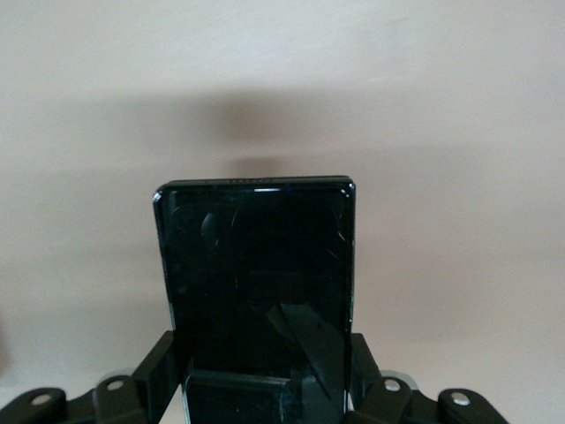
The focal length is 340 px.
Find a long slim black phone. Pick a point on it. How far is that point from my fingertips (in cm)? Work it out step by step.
Where the fingertips would meet: pixel (263, 345), depth ~ 16.4 cm
Long slim black phone: pixel (258, 251), depth ~ 12.4 cm
Ahead = object depth - fingertip depth = 12.4 - 16.4 = -4.0 cm
Right of the fingertips ~ 0.1 cm
Down from the fingertips ~ -4.9 cm
Straight-line distance = sqrt(ahead**2 + right**2 + down**2) = sqrt((-4.0)**2 + 0.1**2 + (-4.9)**2) = 6.3 cm
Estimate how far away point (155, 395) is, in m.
0.126
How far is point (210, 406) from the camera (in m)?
0.143
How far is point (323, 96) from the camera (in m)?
0.201
